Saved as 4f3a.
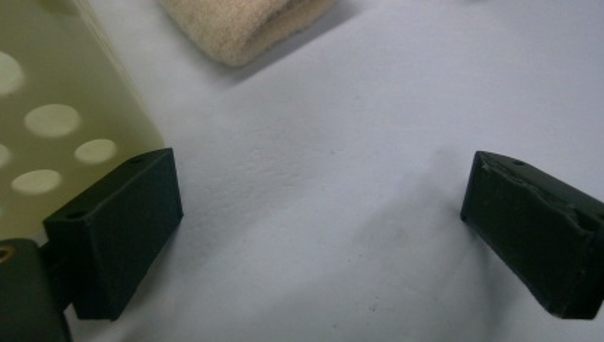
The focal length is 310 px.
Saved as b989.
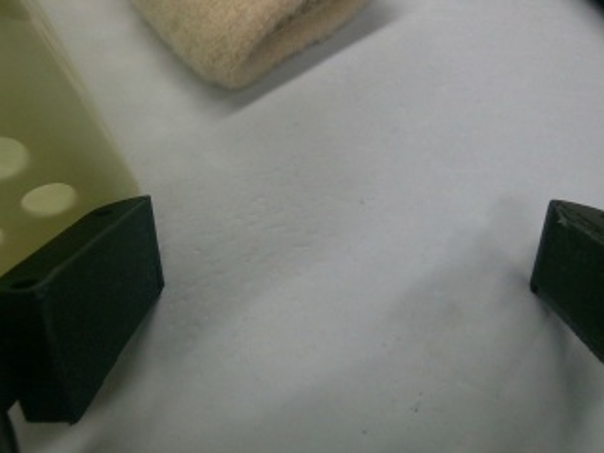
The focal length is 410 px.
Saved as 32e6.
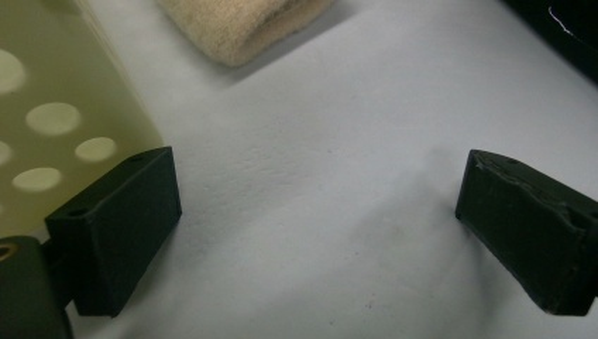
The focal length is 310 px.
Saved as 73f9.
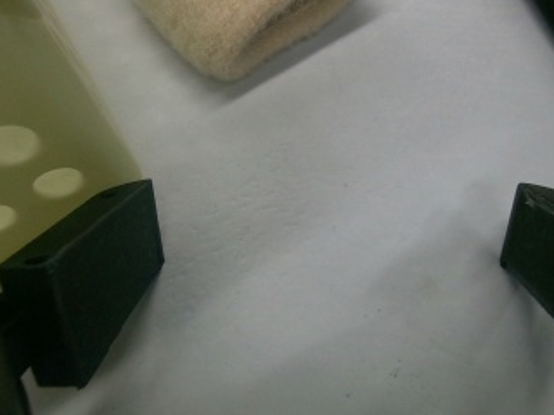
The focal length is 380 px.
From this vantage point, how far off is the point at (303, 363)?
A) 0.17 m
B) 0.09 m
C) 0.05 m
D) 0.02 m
B
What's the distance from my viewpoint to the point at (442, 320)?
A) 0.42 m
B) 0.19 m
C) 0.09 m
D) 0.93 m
C
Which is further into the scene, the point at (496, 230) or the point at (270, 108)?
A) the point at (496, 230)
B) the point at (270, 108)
B
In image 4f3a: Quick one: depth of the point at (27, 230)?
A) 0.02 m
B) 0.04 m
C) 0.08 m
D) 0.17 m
C
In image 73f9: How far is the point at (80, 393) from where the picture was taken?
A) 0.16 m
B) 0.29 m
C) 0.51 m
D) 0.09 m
D
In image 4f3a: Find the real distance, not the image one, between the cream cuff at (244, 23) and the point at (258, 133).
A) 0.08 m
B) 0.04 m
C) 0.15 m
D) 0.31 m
B
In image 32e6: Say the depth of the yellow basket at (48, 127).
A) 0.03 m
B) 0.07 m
B
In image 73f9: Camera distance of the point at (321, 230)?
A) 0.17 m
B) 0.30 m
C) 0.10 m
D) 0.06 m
C
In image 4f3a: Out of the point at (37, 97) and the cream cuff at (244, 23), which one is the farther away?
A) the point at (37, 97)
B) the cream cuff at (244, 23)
B
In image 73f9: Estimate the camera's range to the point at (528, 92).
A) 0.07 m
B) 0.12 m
B
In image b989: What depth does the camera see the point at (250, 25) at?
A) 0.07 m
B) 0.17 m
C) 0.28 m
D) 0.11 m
D
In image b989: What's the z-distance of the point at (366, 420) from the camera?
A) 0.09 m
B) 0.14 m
A
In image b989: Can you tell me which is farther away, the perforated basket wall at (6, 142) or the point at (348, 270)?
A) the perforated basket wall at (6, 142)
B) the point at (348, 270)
B
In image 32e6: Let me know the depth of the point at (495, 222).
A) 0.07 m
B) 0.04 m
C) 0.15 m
A
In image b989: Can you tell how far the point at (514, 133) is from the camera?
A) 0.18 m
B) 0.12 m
B
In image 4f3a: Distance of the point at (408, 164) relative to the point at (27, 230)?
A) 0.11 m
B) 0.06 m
A
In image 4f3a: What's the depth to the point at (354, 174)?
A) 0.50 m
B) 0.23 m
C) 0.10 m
C
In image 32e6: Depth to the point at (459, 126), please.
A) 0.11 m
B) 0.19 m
A
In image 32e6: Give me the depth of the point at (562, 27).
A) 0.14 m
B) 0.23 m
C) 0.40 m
A
